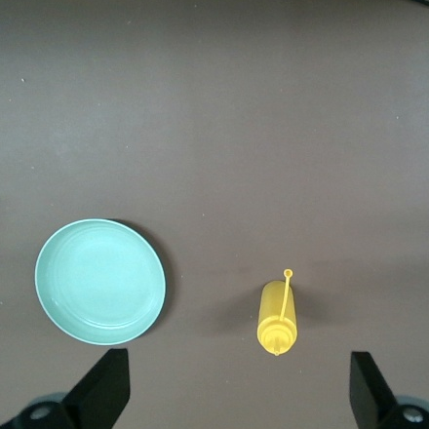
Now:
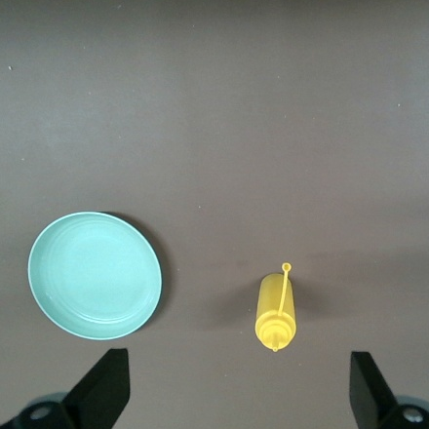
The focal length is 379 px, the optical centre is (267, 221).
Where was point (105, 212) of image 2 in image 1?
[111, 219]
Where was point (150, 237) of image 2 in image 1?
[155, 244]
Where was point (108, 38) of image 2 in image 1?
[117, 52]
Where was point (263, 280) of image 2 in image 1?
[265, 287]
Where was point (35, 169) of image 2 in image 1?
[44, 177]
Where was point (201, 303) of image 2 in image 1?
[204, 309]
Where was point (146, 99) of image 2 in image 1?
[153, 111]
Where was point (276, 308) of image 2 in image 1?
[278, 313]
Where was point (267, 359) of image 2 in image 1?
[268, 363]
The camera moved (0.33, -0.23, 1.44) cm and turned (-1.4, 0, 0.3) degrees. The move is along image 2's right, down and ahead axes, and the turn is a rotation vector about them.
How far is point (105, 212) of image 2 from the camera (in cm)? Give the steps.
Same point in image 1: (111, 219)
Lens distortion: small
Corrected for the turn = (111, 219) rotated by (1.4, 0, -0.3) degrees = (111, 211)
Disparity in x = 111 − 105 = 6 px, too small to triangulate
Estimated depth ≈ 55.9 cm
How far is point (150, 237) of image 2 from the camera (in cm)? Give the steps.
Same point in image 1: (155, 244)
Lens distortion: small
Corrected for the turn = (155, 244) rotated by (1.4, 0, -0.3) degrees = (155, 235)
Disparity in x = 155 − 150 = 5 px, too small to triangulate
Estimated depth ≈ 56.4 cm
